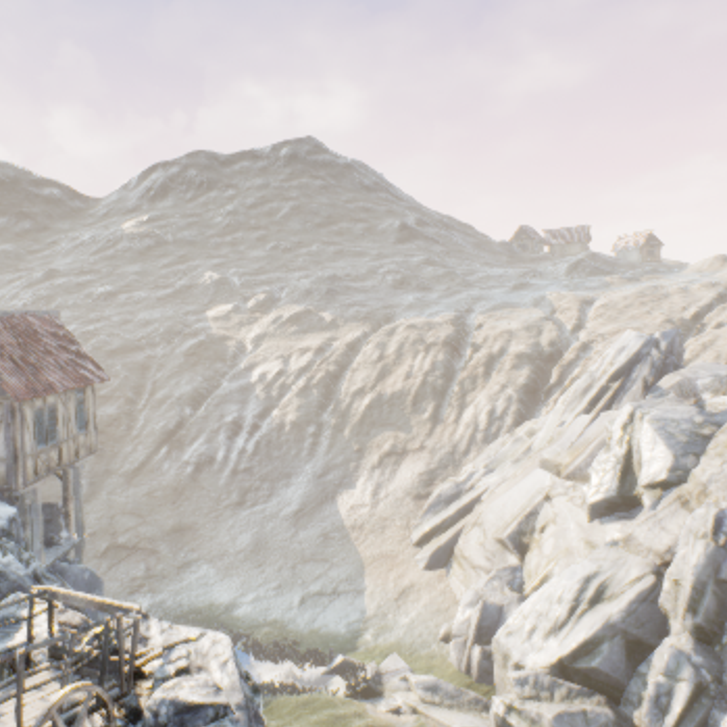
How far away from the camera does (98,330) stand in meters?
67.6

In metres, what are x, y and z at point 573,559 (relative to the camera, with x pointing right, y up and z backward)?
(8.13, -7.64, -28.53)

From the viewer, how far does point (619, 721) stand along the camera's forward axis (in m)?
21.0

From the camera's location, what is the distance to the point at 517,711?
21231 mm

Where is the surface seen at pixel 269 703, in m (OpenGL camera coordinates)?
(-3.65, -12.52, -25.75)

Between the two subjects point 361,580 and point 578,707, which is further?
point 361,580

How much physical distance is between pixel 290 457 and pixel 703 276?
45802mm

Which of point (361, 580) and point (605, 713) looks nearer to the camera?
point (605, 713)

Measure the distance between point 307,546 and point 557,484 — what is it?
48.1ft

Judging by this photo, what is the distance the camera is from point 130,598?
3509 cm

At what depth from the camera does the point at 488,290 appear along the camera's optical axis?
79904 mm

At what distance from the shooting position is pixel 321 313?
7163 centimetres

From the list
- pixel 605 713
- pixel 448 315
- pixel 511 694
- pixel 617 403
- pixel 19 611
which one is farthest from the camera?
pixel 448 315

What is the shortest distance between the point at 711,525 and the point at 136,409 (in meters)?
43.6

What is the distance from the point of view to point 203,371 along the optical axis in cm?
5947

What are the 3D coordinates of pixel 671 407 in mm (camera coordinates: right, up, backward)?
(12669, -1680, -29996)

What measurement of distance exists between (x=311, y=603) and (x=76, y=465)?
14.5 metres

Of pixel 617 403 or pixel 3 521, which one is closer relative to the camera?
pixel 3 521

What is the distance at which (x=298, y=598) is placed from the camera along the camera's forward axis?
34.8m

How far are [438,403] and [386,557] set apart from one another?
16.0 meters

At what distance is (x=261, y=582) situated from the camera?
36597 mm

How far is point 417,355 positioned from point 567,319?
45.8ft

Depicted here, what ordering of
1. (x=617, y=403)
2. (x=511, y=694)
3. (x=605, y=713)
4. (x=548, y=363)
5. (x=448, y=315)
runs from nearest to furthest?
(x=605, y=713) → (x=511, y=694) → (x=617, y=403) → (x=548, y=363) → (x=448, y=315)
